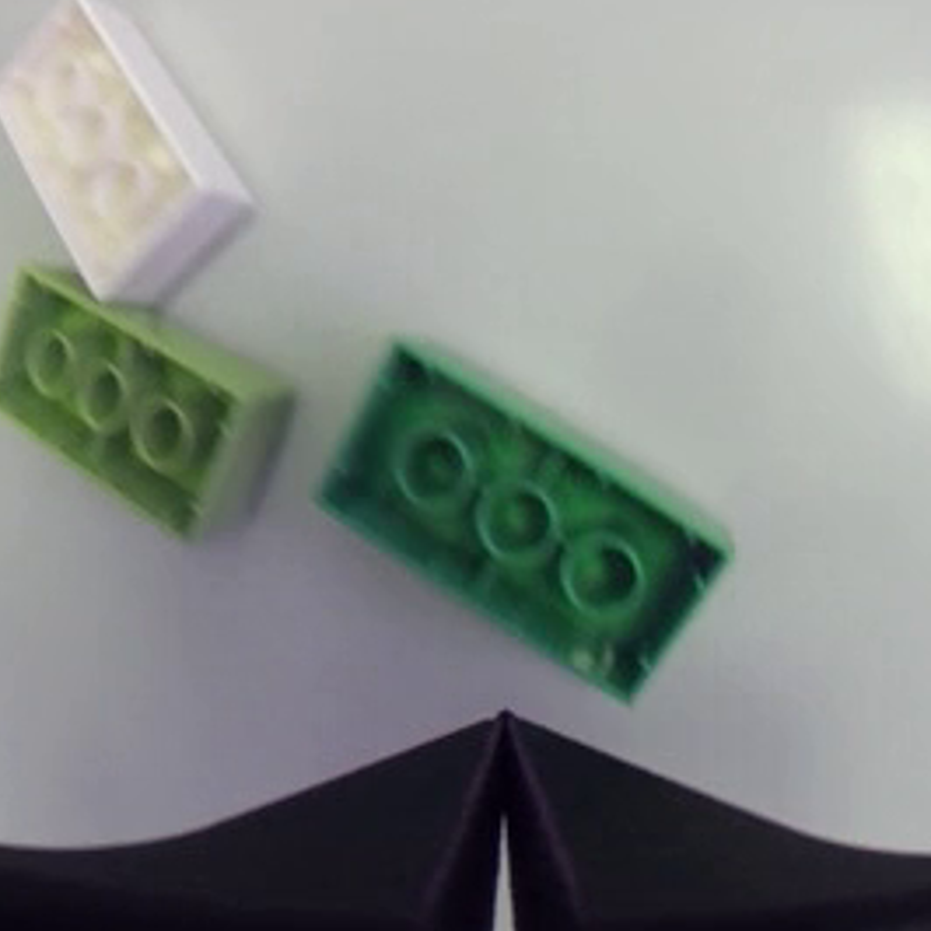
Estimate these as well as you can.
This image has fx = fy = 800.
Query: Could a parallel gripper set to 1.5 centimeters close around the green brick seen at (470, 484)?
Result: No
Query: Sanity check: how long is the green brick seen at (470, 484) really?
Result: ~6.3 centimeters
Query: How far does the green brick seen at (470, 484) lie from the point of view of this shot?
Result: ~12.7 centimeters
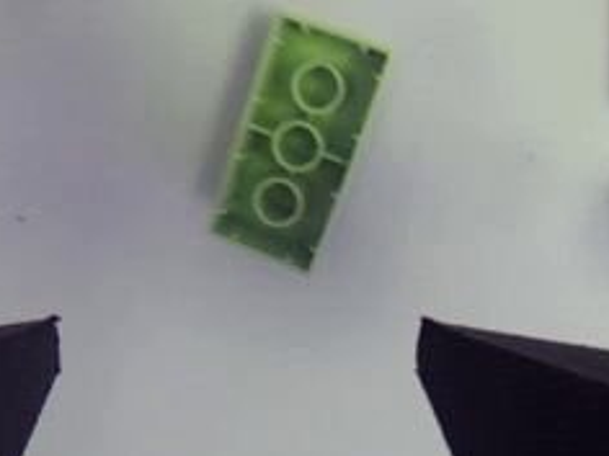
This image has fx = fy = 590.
Query: How far does the green brick seen at (316, 81) lie from the point of view of this shot?
Result: ~15.1 centimeters
